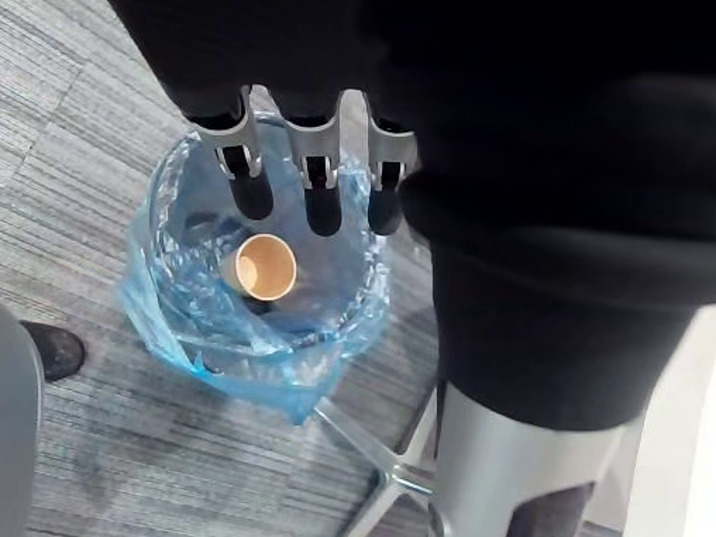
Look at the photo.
Q: what is distance of the point at 229,88 to the camera
Give it in cm. A rough figure will do.
A: about 9 cm
Q: For the log: distance between the point at 316,446 and the point at 42,214? Give it in cm. A rough figure will do.
A: about 47 cm
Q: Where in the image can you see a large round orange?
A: not in view
Q: Where in the image do you see a tan paper cup, and how far from the camera (in cm)?
A: 264,267, 57 cm
